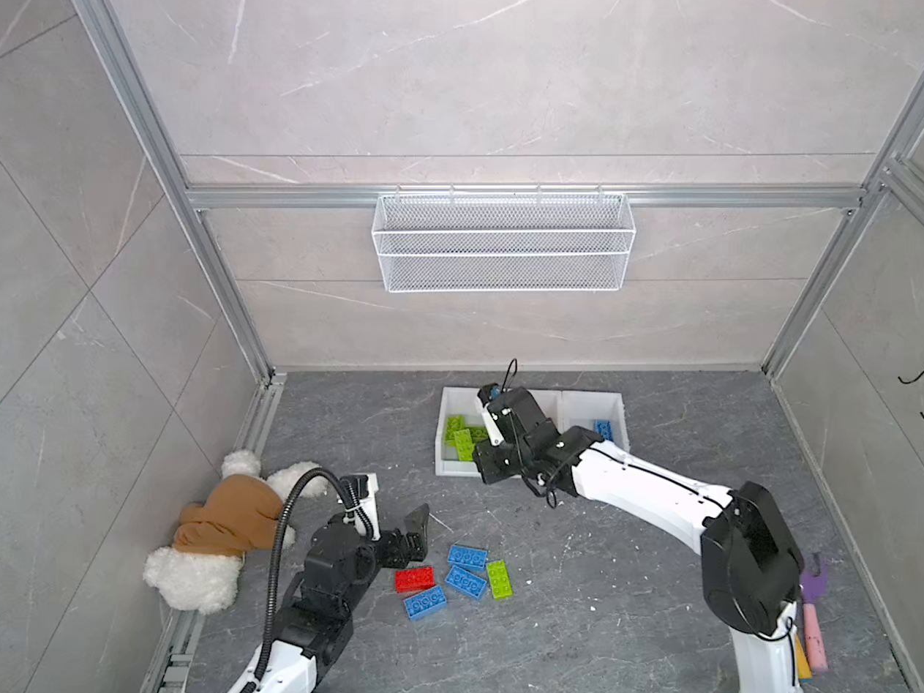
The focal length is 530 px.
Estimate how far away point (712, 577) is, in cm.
52.7
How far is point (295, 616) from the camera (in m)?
0.618
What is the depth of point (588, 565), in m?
0.934
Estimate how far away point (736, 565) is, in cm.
49.6
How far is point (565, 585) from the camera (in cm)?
91.1
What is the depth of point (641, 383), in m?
1.214
